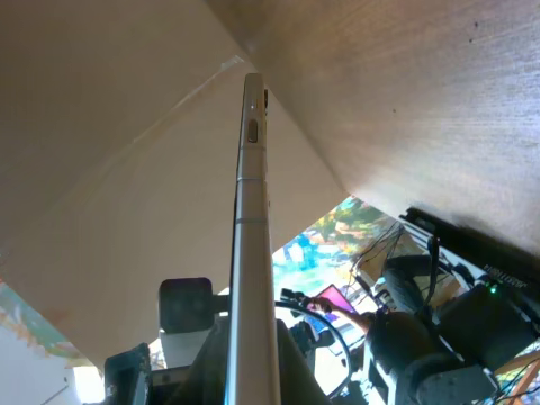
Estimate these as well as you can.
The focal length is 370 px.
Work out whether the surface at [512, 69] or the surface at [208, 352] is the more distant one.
the surface at [512, 69]
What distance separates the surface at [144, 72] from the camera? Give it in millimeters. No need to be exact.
approximately 756 millimeters
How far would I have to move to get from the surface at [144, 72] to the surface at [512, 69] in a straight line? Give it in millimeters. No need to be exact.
approximately 716 millimeters
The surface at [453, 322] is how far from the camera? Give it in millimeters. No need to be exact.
approximately 326 millimeters
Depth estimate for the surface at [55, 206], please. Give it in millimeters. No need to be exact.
approximately 804 millimeters
